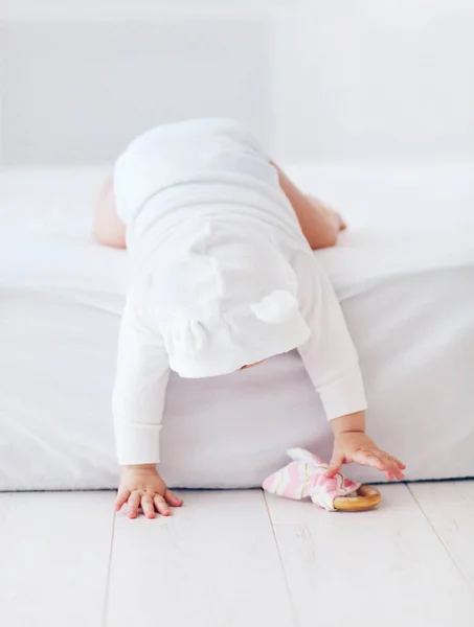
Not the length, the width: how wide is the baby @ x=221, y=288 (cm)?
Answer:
27cm
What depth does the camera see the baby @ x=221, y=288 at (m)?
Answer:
1.99m
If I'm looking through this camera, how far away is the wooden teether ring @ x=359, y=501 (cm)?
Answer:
214cm
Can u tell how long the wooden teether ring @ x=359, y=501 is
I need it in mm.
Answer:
66mm
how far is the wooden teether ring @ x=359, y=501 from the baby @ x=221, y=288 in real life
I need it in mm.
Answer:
368mm
